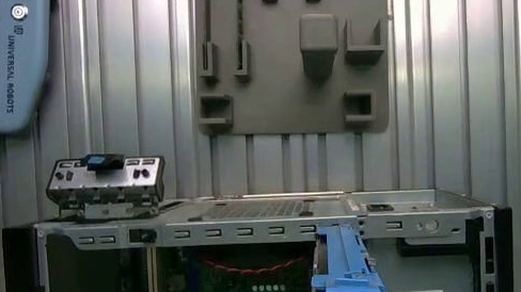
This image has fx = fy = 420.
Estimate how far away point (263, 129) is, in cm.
45.9
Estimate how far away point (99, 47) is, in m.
0.465
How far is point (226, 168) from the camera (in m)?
0.466
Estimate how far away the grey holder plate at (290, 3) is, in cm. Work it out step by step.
Physical size ~ 20.1 cm
Edges: (195, 31), (386, 28)
Size in the image = sqrt((386 - 195)**2 + (31 - 28)**2) = 191 px
Distance = focal length * physical size / size in the image = 420 * 20.1 / 191 = 44.2 cm
